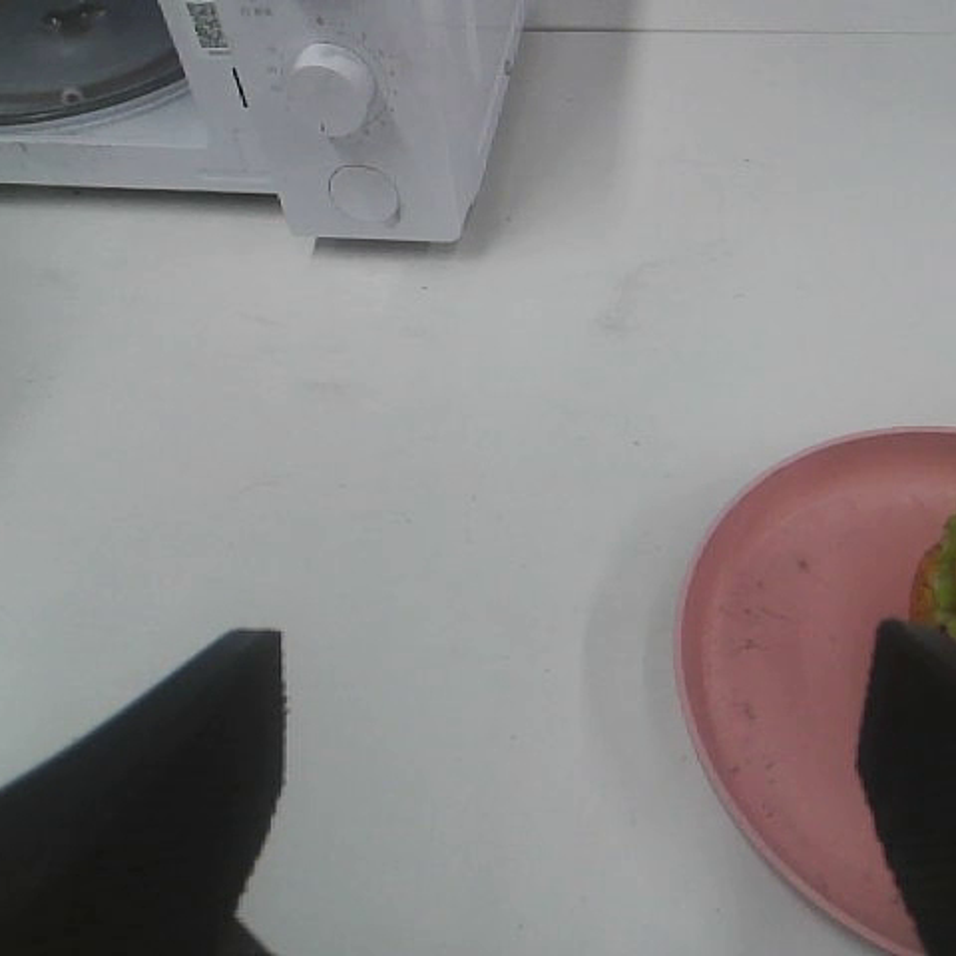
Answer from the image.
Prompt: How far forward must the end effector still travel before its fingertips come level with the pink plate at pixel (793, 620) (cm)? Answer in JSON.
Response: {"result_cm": 23.2}

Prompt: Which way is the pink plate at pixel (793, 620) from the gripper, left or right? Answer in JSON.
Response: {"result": "right"}

